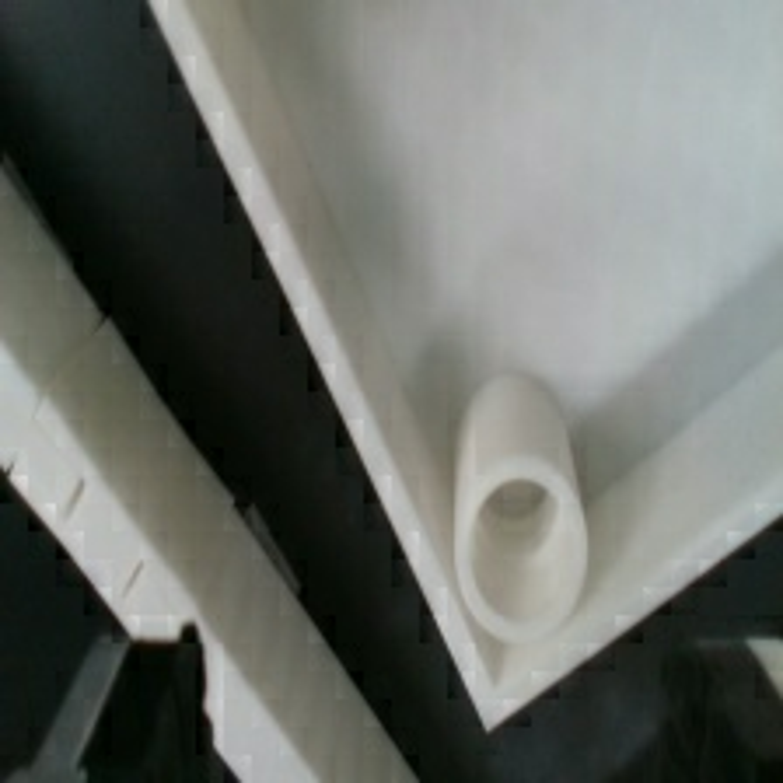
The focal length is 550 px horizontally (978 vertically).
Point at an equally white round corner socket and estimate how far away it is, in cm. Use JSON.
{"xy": [519, 540], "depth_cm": 16.1}
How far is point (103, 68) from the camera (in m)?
0.148
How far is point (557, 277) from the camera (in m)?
0.147
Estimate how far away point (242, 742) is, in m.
0.170
